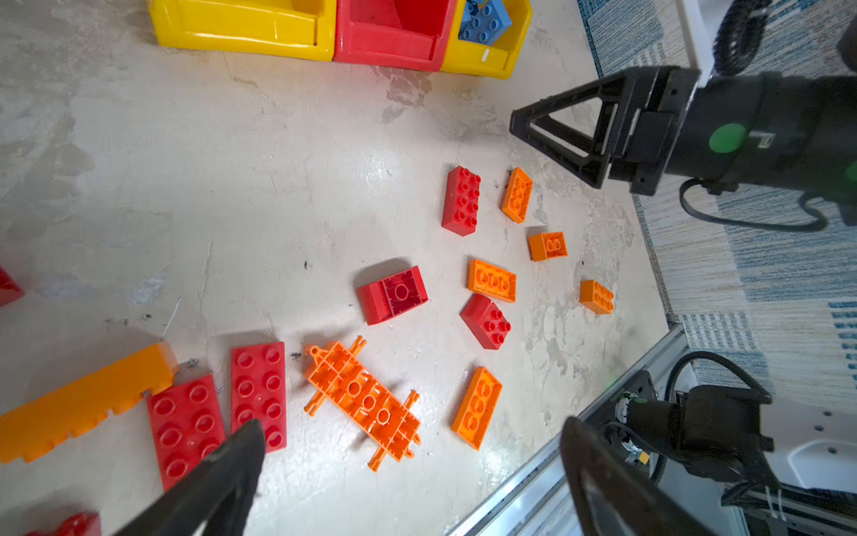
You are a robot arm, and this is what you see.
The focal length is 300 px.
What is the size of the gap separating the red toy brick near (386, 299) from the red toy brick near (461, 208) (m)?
0.067
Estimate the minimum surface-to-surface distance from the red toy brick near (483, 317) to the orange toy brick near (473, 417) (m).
0.021
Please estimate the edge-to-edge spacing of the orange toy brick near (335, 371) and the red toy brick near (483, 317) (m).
0.093
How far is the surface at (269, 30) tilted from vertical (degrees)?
47
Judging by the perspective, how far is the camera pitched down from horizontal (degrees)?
55
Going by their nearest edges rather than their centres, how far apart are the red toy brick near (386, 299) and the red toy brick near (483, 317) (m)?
0.058
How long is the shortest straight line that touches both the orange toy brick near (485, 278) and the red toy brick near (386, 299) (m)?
0.065
